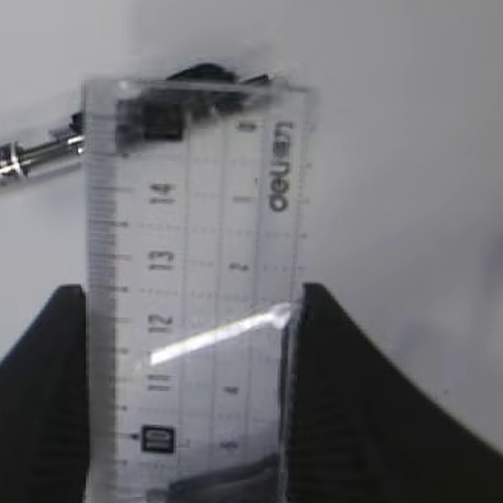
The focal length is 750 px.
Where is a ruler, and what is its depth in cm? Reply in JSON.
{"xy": [195, 166], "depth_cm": 10.3}
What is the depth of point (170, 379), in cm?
11.2
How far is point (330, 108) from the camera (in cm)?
21.6
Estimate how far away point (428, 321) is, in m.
0.218
